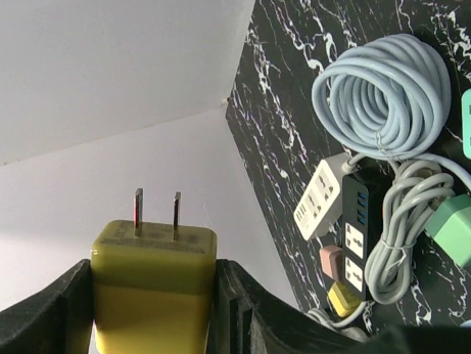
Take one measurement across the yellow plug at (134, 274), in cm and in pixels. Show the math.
Physical size ≈ 3.9 cm
Edge pixels: (92, 270), (213, 282)
Apparent size = √((213 - 92)² + (282 - 270)²) = 122 px
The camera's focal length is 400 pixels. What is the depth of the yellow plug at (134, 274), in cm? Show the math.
Depth = focal length · physical size / apparent size = 400 · 3.9 / 122 = 12.8 cm
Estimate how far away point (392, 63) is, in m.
0.307
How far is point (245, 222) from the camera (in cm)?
87.8
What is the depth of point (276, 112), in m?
0.652
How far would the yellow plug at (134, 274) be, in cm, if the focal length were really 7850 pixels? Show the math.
Depth = focal length · physical size / apparent size = 7850 · 3.9 / 122 = 250.9 cm
